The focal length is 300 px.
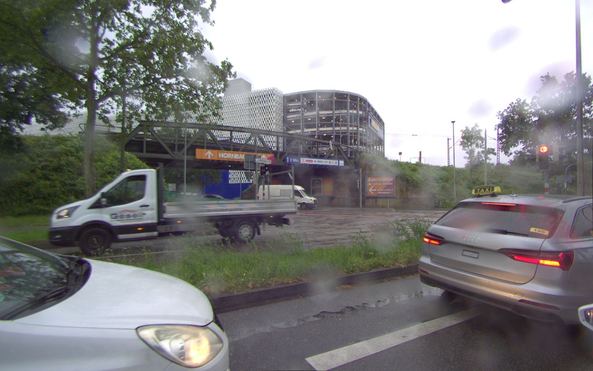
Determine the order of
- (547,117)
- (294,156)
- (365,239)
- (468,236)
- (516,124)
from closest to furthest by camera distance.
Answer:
(468,236) < (365,239) < (294,156) < (547,117) < (516,124)

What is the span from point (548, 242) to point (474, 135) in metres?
50.0

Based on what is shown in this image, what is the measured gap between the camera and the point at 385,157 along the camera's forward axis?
42.1 metres

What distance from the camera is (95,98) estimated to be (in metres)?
11.7

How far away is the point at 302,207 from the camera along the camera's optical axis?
1052cm

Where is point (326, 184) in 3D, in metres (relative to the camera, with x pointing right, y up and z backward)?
(3.99, 0.48, -43.26)

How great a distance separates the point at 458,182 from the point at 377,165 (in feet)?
47.1

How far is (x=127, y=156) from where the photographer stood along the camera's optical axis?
2554cm

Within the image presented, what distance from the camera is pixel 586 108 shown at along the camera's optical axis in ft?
174

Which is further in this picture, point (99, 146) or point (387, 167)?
point (387, 167)

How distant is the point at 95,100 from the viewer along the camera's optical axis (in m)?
11.6

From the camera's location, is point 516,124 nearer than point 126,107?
No

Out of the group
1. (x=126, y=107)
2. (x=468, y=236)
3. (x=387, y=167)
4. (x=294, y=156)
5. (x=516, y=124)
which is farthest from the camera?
(x=516, y=124)

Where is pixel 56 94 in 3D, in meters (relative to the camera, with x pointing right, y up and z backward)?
(-11.88, 4.39, -14.88)

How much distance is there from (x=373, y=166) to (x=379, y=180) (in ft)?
6.24

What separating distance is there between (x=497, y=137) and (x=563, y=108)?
43.5ft

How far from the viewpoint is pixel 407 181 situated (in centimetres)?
3893

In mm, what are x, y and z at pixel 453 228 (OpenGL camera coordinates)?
(1886, -469, -3705)

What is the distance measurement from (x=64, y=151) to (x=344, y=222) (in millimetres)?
22680

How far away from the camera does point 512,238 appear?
319cm

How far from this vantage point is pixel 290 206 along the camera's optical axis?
1028 centimetres

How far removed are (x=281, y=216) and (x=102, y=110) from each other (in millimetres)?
9724

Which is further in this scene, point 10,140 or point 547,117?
point 547,117
